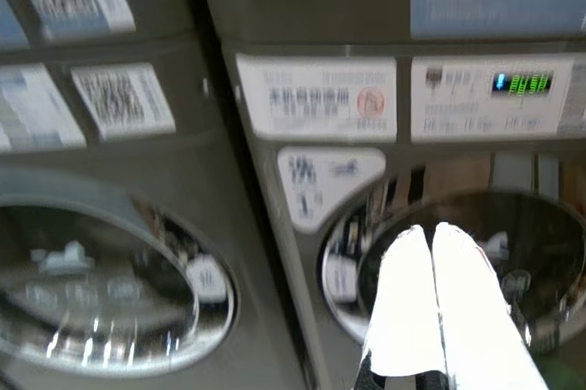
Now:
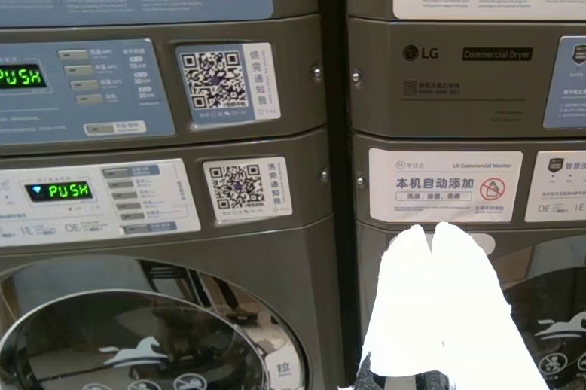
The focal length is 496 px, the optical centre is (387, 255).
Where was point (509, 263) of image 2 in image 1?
[403, 181]
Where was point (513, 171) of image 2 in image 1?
[388, 81]
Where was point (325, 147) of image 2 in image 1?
[198, 54]
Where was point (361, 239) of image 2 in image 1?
[255, 157]
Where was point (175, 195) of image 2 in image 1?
[49, 105]
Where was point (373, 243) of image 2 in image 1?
[266, 160]
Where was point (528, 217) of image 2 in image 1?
[414, 134]
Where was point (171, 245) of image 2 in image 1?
[62, 156]
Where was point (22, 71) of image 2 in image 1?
out of view
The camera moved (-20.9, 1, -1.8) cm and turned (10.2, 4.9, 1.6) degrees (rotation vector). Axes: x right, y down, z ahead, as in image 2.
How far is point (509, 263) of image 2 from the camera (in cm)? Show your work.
Match in image 1: (403, 181)
Lens distortion: small
Without the rotation = (403, 181) rotated by (-10.2, -4.9, -1.6) degrees = (360, 270)
Disparity in x = 360 - 509 = -149 px
Pixels from centre = 360 - 387 = -27 px
Depth = (focal length * move right - pixels from centre * move ahead) / disparity = (496 * (-20.9) - (-27) * (-1.8)) / (-149) = (-10366.4 - 48.6) / (-149) = -10415 / (-149) = 69.9 cm
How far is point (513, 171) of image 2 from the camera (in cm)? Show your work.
Match in image 1: (388, 81)
Lens distortion: small
Without the rotation = (388, 81) rotated by (-10.2, -4.9, -1.6) degrees = (343, 175)
Disparity in x = 343 - 513 = -170 px
Pixels from centre = 343 - 387 = -44 px
Depth = (focal length * move right - pixels from centre * move ahead) / disparity = (496 * (-20.9) - (-44) * (-1.8)) / (-170) = (-10366.4 - 79.2) / (-170) = -10445.6 / (-170) = 61.4 cm
